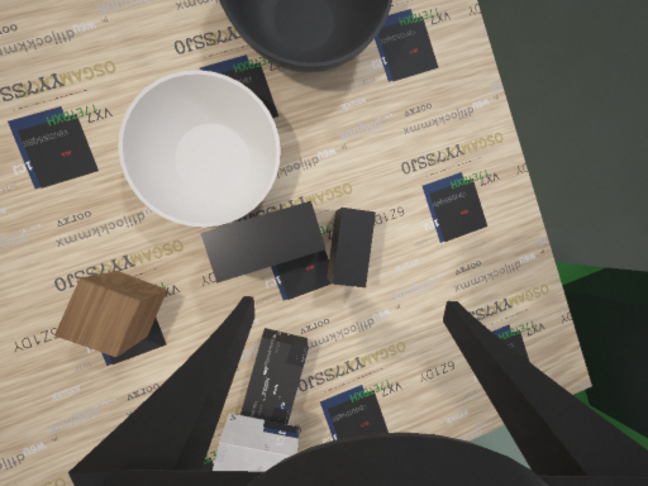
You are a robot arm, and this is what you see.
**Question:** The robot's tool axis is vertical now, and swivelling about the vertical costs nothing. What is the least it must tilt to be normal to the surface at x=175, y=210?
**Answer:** About 59 deg.

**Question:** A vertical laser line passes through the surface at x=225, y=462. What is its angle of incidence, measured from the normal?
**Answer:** About 21 deg.

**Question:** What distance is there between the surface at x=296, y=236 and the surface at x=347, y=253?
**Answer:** About 5.1 cm.

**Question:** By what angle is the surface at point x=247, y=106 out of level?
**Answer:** About 58 deg.

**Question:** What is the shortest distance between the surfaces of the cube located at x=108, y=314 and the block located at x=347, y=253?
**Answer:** About 14.6 cm.

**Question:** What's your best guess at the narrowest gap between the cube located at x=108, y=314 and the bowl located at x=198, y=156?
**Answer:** About 6.3 cm.

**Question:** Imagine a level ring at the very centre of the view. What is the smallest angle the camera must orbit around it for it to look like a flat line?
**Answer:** About 84 deg.

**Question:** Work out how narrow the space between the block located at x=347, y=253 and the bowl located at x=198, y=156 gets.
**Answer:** About 5.9 cm.

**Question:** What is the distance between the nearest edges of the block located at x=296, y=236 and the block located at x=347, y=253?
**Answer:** About 1.1 cm.

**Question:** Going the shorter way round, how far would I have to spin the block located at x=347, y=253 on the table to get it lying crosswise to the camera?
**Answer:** About 83 deg.

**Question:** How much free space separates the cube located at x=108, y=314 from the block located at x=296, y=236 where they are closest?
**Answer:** About 6.0 cm.

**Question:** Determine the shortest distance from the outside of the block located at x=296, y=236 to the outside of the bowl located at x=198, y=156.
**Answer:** About 0.4 cm.

